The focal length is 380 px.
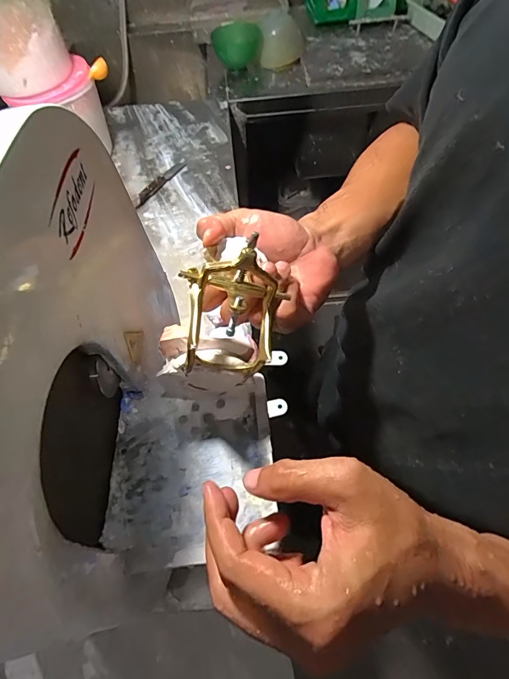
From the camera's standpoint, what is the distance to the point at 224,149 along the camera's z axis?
0.731 meters

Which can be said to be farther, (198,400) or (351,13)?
(351,13)

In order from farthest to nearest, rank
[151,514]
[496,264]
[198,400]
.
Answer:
1. [198,400]
2. [151,514]
3. [496,264]

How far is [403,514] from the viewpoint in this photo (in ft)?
0.702

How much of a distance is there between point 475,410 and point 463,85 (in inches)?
7.67

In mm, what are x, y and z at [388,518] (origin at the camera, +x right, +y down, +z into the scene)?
(66, 87, 208)

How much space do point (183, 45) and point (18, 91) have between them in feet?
2.270

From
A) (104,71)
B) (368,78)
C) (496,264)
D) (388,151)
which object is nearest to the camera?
(496,264)

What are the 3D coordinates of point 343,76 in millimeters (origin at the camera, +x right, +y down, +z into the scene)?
(202, -603, 822)

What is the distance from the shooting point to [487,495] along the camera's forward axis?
0.259 metres

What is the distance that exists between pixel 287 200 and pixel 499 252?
3.989 ft

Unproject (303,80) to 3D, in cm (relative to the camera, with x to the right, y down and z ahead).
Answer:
(11.5, -60.8, 83.5)

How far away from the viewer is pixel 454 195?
0.793 feet

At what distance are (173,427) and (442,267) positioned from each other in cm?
22.4

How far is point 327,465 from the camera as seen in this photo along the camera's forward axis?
0.219 m

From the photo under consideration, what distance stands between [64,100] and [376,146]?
507 mm

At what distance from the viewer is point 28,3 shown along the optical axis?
18.41 inches

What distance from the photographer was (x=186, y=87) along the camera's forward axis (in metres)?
1.151

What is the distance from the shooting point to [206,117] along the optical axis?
78.0 cm

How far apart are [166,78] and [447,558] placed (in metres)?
1.338

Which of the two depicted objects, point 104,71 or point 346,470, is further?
point 104,71

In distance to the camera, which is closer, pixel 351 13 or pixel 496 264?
pixel 496 264

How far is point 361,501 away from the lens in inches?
8.16
